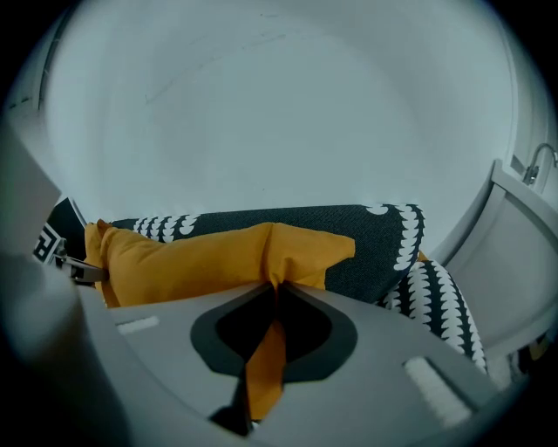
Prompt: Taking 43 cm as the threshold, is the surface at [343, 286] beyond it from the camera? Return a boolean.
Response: False

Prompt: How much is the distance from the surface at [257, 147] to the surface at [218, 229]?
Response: Approx. 16.3 cm

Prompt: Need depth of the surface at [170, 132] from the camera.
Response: Approx. 17.5 cm

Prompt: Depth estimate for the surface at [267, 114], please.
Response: Approx. 16.0 cm

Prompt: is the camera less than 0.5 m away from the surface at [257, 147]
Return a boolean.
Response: True

